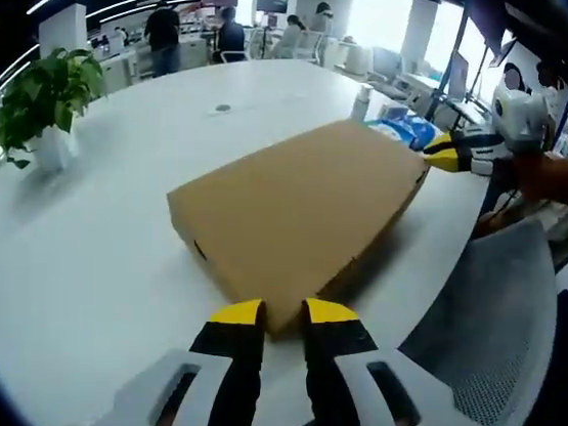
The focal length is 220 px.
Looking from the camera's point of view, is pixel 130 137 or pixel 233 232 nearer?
pixel 233 232

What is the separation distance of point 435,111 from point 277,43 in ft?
9.053

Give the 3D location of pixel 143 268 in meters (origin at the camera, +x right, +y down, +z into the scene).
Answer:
(-0.172, 0.070, 0.219)

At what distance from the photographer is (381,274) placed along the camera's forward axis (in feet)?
0.811

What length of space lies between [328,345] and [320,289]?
6.0cm

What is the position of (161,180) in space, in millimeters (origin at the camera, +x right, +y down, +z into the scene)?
(-204, -52, 314)

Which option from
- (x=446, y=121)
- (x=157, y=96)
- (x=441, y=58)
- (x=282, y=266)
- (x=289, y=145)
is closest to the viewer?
(x=282, y=266)

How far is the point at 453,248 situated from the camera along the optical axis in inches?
11.06

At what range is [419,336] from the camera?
0.208 m

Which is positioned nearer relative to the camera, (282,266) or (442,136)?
(282,266)

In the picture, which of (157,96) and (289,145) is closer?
(289,145)

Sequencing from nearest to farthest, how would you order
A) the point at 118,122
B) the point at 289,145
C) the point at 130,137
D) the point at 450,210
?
the point at 289,145
the point at 450,210
the point at 130,137
the point at 118,122

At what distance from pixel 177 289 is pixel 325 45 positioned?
3958mm

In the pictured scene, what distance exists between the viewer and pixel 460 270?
26.7 centimetres

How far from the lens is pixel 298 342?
0.627 ft

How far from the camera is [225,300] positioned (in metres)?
0.212

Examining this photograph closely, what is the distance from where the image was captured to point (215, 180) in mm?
186

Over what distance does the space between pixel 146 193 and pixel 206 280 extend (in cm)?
18.4

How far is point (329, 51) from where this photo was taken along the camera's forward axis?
3.063m

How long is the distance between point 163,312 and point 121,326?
6.1 cm

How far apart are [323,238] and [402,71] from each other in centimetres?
342.5

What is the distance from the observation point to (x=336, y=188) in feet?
0.636

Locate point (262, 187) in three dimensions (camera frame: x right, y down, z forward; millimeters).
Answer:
(-18, -21, 184)
